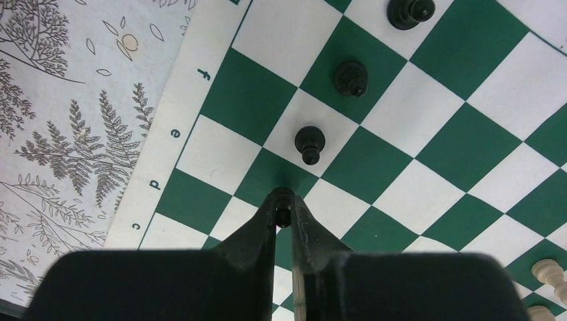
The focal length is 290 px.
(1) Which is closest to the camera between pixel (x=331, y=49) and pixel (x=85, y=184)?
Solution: Pixel (x=331, y=49)
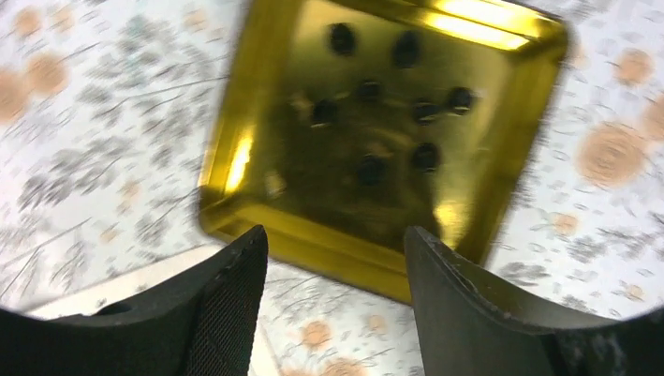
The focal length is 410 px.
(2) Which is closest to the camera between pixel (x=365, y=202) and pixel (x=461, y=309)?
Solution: Pixel (x=461, y=309)
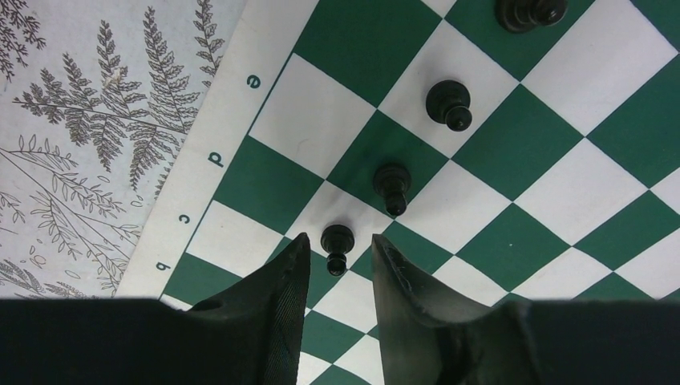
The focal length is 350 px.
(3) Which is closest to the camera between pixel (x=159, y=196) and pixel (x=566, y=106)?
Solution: Pixel (x=566, y=106)
